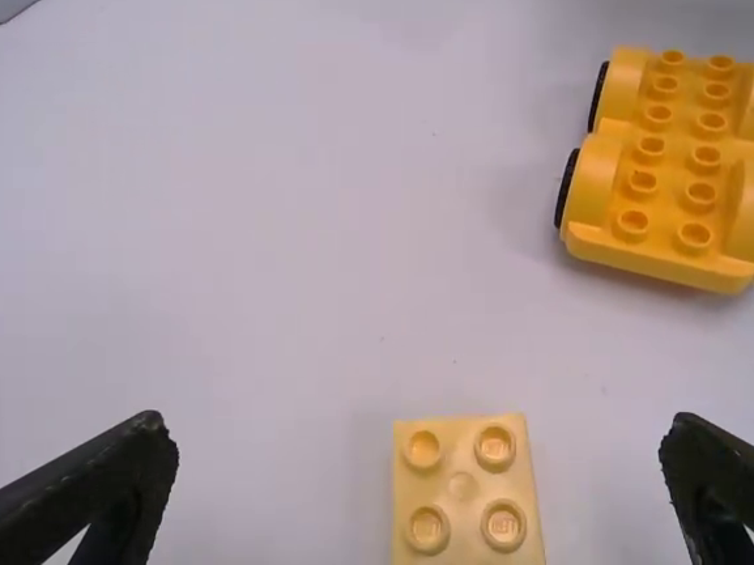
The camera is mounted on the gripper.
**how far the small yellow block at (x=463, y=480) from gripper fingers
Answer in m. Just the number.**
0.016

